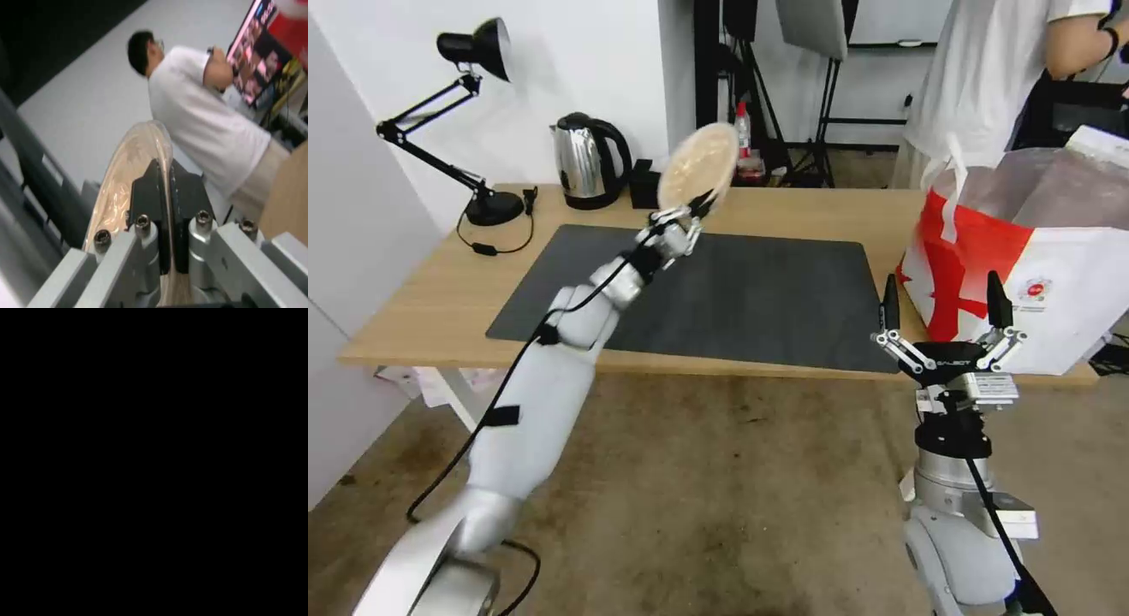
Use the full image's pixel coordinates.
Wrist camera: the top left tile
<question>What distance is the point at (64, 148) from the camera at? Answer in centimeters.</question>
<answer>300.5 centimeters or so.</answer>
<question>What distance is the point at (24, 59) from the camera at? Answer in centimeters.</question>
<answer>320.6 centimeters or so.</answer>
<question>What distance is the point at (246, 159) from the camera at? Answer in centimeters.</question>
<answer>106.5 centimeters or so.</answer>
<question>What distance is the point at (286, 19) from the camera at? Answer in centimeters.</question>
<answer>38.0 centimeters or so.</answer>
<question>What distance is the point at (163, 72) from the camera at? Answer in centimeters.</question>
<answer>117.7 centimeters or so.</answer>
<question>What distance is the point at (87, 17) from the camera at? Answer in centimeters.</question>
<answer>378.2 centimeters or so.</answer>
